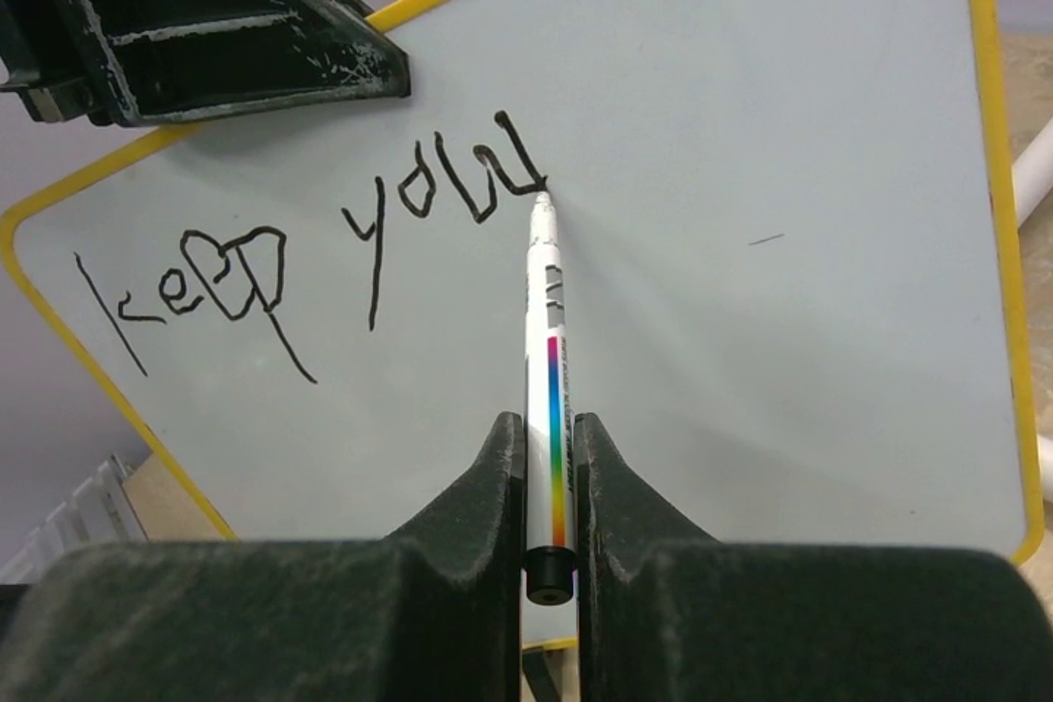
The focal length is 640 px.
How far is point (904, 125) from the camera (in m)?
0.177
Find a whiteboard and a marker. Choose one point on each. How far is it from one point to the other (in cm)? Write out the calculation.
Whiteboard: pixel (759, 139), depth ≈ 18.6 cm
Marker: pixel (549, 416), depth ≈ 14.9 cm
Offset in the image plane ≈ 9.9 cm
Depth offset = 18.6 − 14.9 = 3.7 cm
Distance = √(offset in the image plane² + depth offset²) = √(9.9² + 3.7²) = 10.6 cm
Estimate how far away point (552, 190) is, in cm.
20.5
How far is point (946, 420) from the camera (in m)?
0.218
